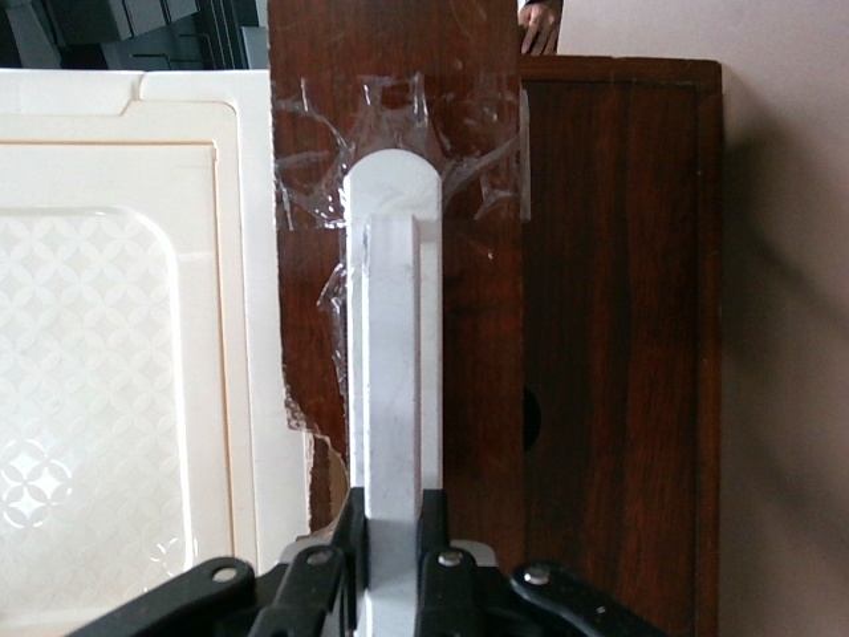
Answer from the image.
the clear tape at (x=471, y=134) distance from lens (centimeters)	17.6
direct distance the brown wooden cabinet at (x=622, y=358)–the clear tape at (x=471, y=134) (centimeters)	14.7
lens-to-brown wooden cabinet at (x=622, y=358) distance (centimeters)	26.3
